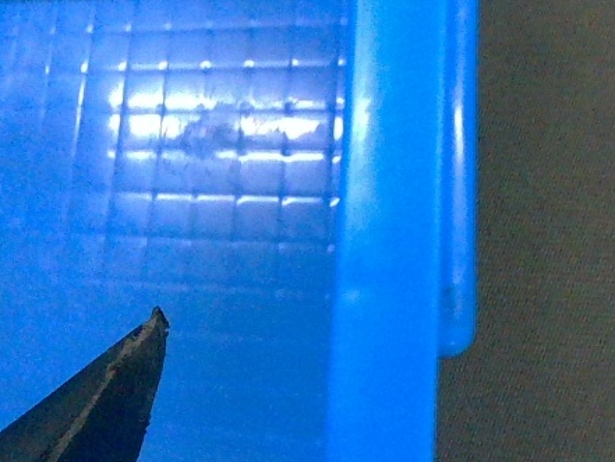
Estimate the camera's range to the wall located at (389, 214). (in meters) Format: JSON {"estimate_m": 0.078}
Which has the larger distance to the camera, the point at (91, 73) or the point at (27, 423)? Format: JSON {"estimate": "point at (91, 73)"}
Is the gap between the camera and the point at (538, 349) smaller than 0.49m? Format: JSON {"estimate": true}
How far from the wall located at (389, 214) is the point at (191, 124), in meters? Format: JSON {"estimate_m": 0.207}
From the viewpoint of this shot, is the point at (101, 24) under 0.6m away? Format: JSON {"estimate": true}
